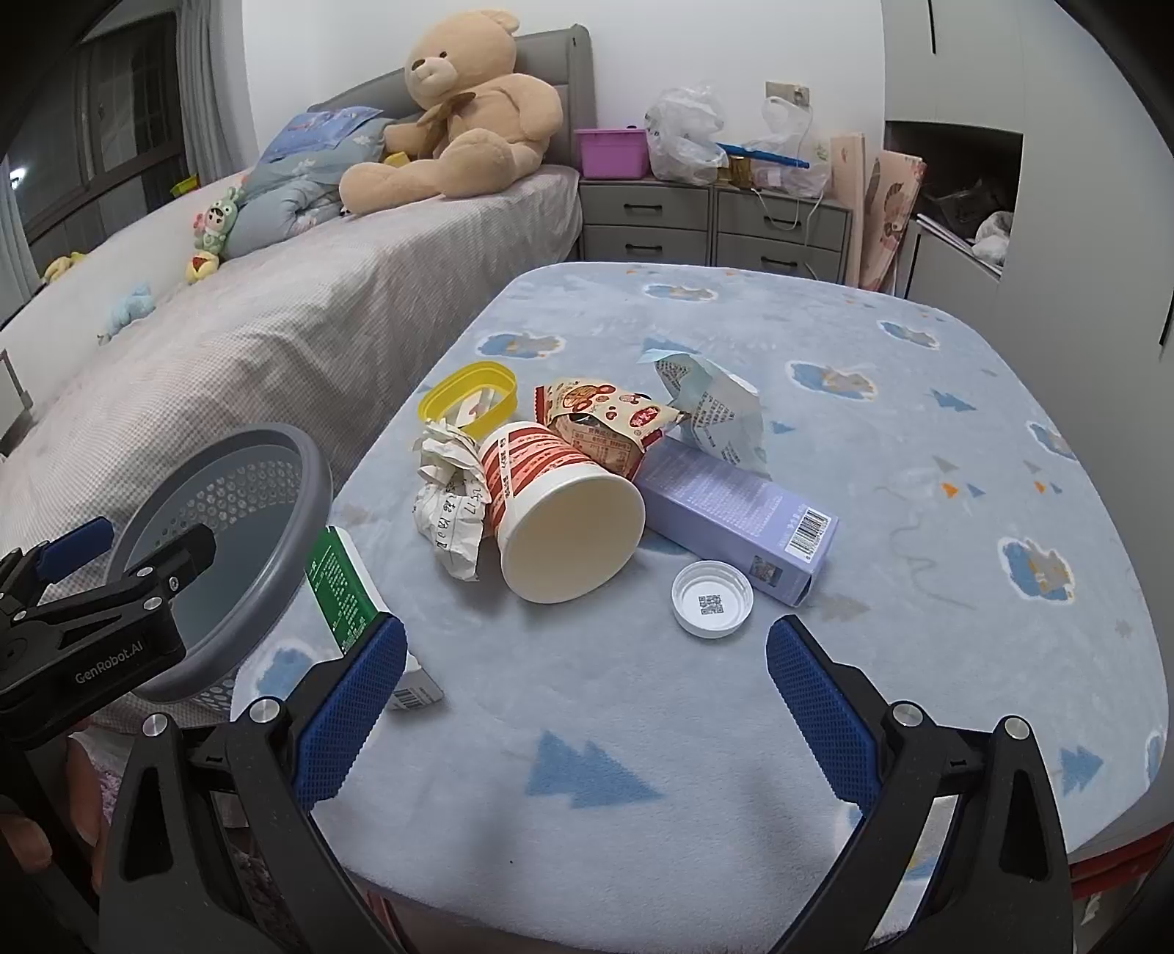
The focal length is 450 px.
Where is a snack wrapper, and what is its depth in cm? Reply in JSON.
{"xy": [450, 501], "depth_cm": 20.8}
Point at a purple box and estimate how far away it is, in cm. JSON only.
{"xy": [727, 514], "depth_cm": 21.6}
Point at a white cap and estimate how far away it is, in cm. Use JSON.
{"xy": [711, 594], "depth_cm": 22.1}
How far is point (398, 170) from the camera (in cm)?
99.6
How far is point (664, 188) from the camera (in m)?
1.24
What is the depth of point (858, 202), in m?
1.05
